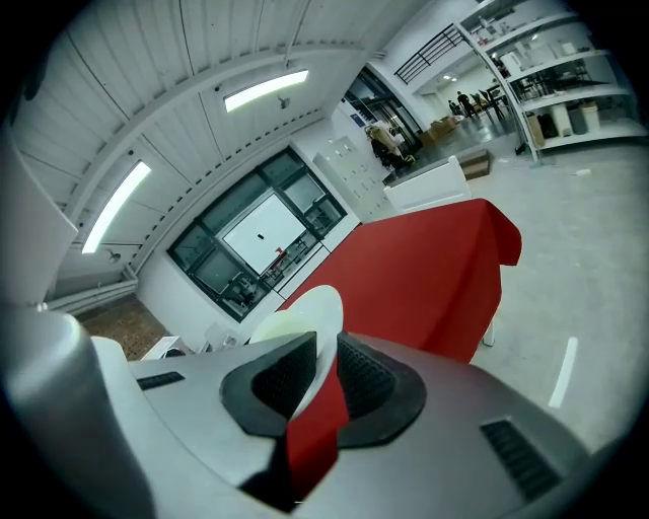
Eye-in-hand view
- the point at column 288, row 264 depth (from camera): 2.96 m.
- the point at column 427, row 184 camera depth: 0.55 m.
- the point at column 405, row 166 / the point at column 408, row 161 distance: 0.15 m.
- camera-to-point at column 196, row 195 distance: 2.09 m.
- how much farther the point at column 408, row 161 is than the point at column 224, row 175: 0.52 m.
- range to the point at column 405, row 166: 2.81 m.
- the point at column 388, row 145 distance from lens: 2.68 m.
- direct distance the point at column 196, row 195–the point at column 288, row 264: 2.16 m.
